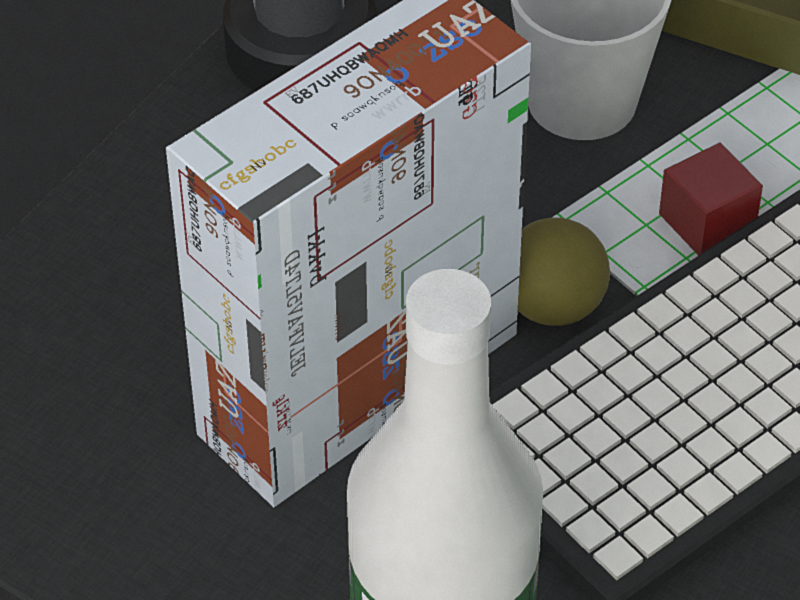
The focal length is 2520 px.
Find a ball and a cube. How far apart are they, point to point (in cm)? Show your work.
Ball: pixel (561, 271), depth ≈ 123.0 cm
Cube: pixel (709, 197), depth ≈ 127.4 cm
Difference in the image plane ≈ 8.6 cm
Depth difference = 127.4 − 123.0 = 4.4 cm
Distance = √(difference in the image plane² + depth difference²) = √(8.6² + 4.4²) = 9.7 cm
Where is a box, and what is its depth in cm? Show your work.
Pixel: (345, 230)
Edges: (188, 349), (527, 108)
Span in pixels = √((527 − 188)² + (349 − 108)²) = 416 px
True span ≈ 19.2 cm
Depth = focal length × true span / span in pixels = 2520 × 19.2 / 416 = 116.3 cm
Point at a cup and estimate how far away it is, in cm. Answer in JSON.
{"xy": [588, 71], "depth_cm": 129.9}
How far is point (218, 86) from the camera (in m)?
1.378
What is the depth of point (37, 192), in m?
2.151
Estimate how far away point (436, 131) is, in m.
1.098
